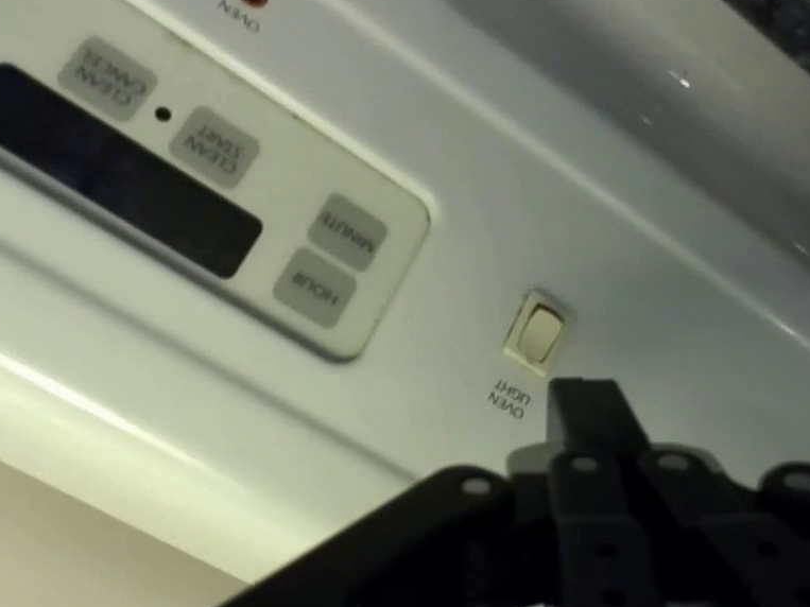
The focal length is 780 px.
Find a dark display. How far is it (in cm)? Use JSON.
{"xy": [14, 110], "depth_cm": 18.4}
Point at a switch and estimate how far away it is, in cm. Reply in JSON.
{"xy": [533, 344], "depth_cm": 22.2}
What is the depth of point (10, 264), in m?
0.177
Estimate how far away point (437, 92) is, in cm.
22.5
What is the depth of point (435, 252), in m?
0.217
